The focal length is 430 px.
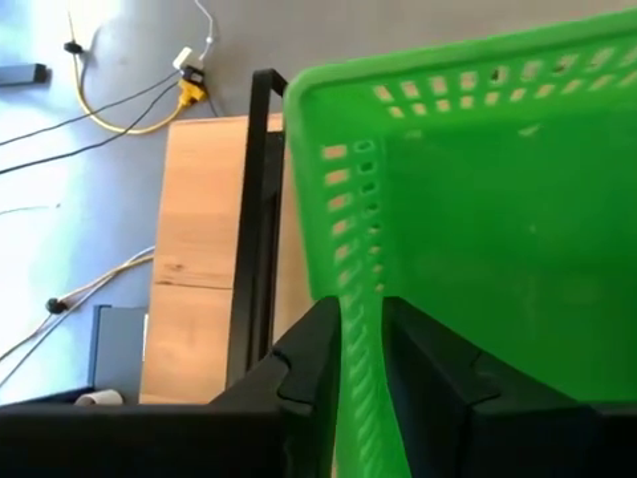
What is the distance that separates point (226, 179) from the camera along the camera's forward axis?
0.424m

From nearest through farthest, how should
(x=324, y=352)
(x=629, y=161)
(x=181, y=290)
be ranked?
(x=324, y=352) < (x=629, y=161) < (x=181, y=290)

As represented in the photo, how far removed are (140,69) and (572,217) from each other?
1.800 metres

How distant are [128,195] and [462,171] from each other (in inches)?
63.36

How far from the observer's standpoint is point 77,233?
164.2cm

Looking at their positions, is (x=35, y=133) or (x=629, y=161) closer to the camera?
(x=629, y=161)

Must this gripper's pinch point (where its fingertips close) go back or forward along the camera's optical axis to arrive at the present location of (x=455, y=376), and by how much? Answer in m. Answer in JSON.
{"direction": "back", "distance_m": 0.044}

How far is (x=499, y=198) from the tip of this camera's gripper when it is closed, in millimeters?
88

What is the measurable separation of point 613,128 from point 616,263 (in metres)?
0.050

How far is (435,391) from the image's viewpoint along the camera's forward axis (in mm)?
69

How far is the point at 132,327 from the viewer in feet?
4.648

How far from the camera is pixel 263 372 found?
0.066 meters

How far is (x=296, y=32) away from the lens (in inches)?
56.20

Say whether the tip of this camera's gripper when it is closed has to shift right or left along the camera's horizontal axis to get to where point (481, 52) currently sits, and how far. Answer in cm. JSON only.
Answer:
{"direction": "right", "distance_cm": 3.0}

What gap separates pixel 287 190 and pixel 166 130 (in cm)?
147.3

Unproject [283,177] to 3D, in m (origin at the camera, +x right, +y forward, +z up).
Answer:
(-0.019, 0.240, 0.034)

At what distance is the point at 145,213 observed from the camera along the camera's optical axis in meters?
1.543

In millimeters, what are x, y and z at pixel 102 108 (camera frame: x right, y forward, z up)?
(-842, 1692, 511)

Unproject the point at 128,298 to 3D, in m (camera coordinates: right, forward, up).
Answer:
(-0.666, 1.515, -0.207)

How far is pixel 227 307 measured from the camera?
1.341 ft

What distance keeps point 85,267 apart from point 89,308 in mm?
155

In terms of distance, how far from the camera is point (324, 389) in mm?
64

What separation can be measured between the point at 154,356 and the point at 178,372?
3.4 cm

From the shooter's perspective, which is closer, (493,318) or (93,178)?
(493,318)

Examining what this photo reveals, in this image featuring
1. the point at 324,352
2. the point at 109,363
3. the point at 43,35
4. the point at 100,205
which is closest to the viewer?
the point at 324,352

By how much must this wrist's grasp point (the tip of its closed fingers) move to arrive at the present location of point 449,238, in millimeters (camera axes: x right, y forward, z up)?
(40, 63, 20)

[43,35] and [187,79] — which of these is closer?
[187,79]
